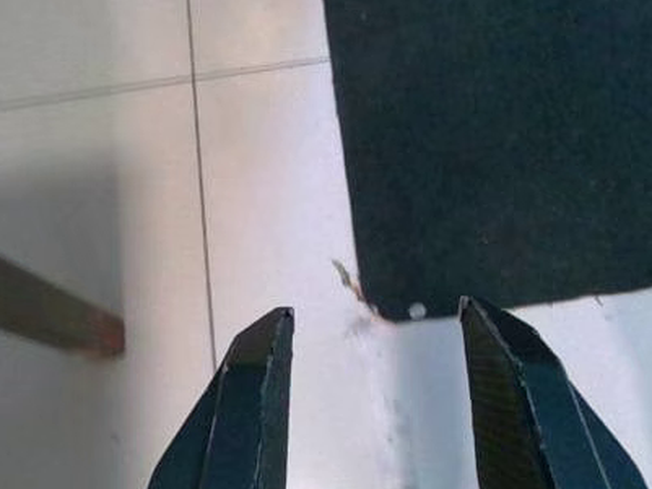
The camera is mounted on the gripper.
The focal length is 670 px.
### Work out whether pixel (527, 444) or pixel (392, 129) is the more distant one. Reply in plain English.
Pixel (392, 129), I'd say.

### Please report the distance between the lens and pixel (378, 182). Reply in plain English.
Approximately 0.754 m.

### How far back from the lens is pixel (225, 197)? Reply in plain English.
Pixel (225, 197) sits about 0.765 m away.

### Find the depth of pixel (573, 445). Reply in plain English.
Roughly 0.074 m.

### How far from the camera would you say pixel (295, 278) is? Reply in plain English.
0.724 m, roughly.

